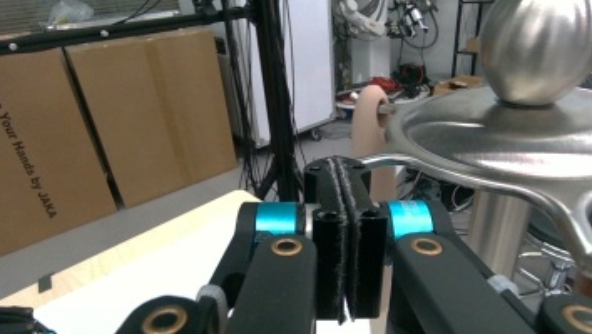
depth to the surface at <114, 182>:
6.9 ft.
camera range gap the surface at <228, 182> over the surface at <562, 54>:
7.2 ft.
lens-to-surface at <425, 217> distance:
0.3 ft.
depth at the surface at <161, 174>:
7.1 ft.
the surface at <260, 134> camera distance:
7.6 ft.
depth reading for the surface at <206, 177>:
7.7 ft.
range the surface at <228, 182> to the surface at <260, 134>:
1.2 ft.
